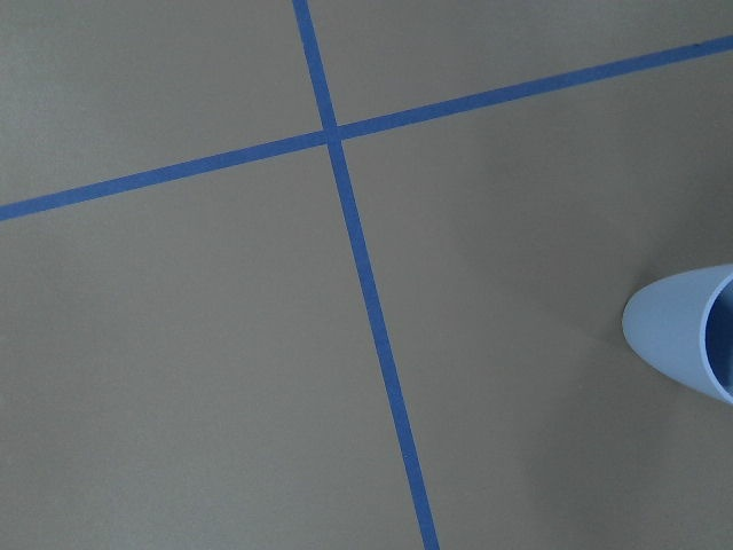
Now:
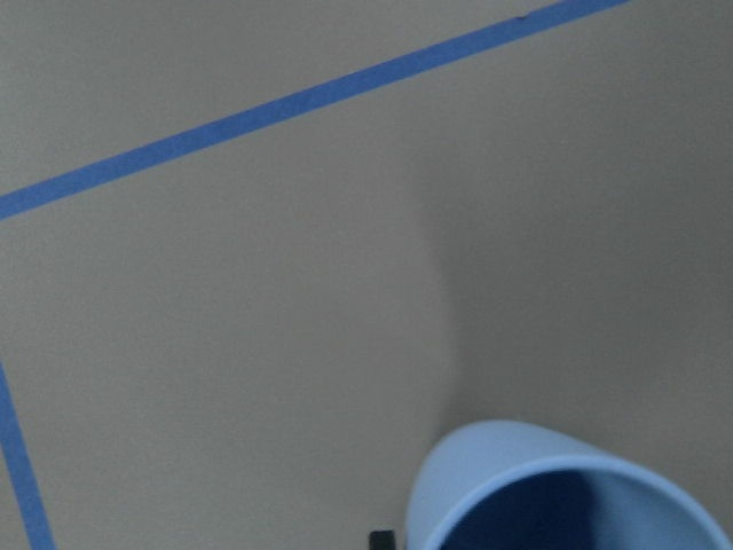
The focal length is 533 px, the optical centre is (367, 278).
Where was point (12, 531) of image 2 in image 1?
[356, 327]
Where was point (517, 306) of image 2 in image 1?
[677, 223]
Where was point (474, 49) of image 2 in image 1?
[668, 61]
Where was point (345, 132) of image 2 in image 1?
[583, 103]
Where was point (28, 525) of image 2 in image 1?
[367, 325]
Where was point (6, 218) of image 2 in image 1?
[366, 134]
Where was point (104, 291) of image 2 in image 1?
[425, 187]
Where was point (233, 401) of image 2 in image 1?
[499, 263]
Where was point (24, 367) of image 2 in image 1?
[372, 228]
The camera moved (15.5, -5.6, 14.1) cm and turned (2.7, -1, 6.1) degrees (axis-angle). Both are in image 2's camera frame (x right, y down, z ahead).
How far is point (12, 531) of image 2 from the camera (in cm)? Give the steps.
Same point in image 1: (356, 327)
Lens distortion: small
Corrected for the turn = (356, 327) rotated by (-2.7, 1, -6.1) degrees = (372, 353)
Disparity in x = 372 − 12 = 360 px
Pixels from centre = 372 − 367 = 5 px
Depth = (focal length × move right − pixels from centre × move ahead) / disparity = (533 × 15.5 − 5 × 14.1) / 360 = (8261.5 − 70.5) / 360 = 8191 / 360 = 22.8 cm
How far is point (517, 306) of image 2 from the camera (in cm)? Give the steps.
Same point in image 1: (677, 223)
Lens distortion: small
Corrected for the turn = (677, 223) rotated by (-2.7, 1, -6.1) degrees = (682, 215)
Disparity in x = 682 − 517 = 165 px
Pixels from centre = 682 − 367 = 315 px
Depth = (focal length × move right − pixels from centre × move ahead) / disparity = (533 × 15.5 − 315 × 14.1) / 165 = (8261.5 − 4441.5) / 165 = 3820 / 165 = 23.2 cm
